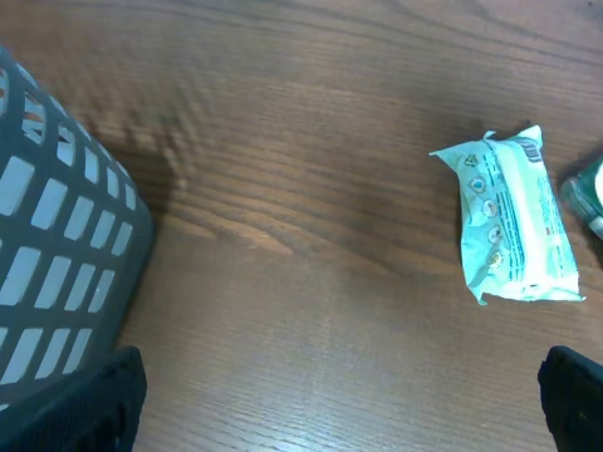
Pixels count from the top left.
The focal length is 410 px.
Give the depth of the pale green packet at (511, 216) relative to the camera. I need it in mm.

244 mm.

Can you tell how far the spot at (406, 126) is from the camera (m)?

0.314 m.

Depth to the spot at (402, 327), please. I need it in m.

0.272 m.

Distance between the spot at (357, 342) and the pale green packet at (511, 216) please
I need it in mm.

130 mm.

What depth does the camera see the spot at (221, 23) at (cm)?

37.6 cm.

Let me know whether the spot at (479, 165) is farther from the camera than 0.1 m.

Yes.

